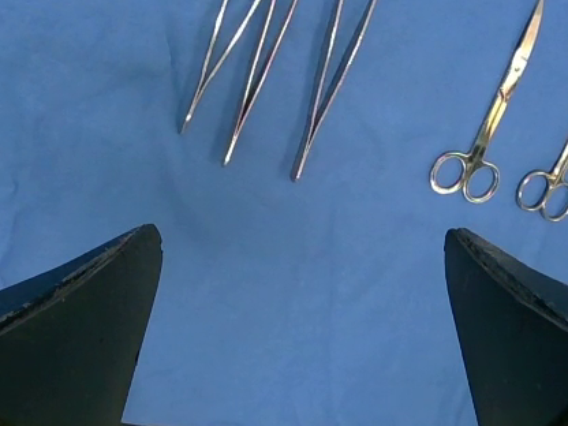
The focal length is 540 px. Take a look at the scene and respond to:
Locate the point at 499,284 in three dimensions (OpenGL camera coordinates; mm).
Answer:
(42, -14, -103)

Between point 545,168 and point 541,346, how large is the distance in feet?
1.005

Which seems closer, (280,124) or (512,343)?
(512,343)

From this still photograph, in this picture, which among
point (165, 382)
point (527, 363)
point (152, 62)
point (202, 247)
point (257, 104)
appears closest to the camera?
point (527, 363)

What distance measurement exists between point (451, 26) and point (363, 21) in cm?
5.5

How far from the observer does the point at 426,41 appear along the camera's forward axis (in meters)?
0.294

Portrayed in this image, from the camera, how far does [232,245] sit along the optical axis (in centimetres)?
31.2

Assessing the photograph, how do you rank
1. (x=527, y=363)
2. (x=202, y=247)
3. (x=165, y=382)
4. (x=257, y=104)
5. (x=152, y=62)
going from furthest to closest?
(x=165, y=382) → (x=202, y=247) → (x=257, y=104) → (x=152, y=62) → (x=527, y=363)

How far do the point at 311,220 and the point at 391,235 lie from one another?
0.056 metres

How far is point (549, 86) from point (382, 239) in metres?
0.146

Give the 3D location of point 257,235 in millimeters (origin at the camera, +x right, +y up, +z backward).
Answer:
(-15, -13, -314)

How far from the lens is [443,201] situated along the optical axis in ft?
1.117

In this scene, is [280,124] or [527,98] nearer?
[280,124]

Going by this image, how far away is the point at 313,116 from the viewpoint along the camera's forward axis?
0.958 feet

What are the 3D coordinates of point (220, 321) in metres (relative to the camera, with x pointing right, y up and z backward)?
(-0.037, -0.064, -0.329)

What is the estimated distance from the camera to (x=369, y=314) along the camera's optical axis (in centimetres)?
35.9

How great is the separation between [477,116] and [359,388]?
20.3 centimetres

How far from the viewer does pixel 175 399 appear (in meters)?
0.342

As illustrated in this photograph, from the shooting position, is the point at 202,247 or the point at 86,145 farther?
the point at 202,247

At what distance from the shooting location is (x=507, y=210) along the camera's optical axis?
1.174ft

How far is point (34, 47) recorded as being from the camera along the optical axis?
24.6 cm

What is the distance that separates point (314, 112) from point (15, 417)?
0.757ft

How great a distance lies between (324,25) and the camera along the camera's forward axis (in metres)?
0.275
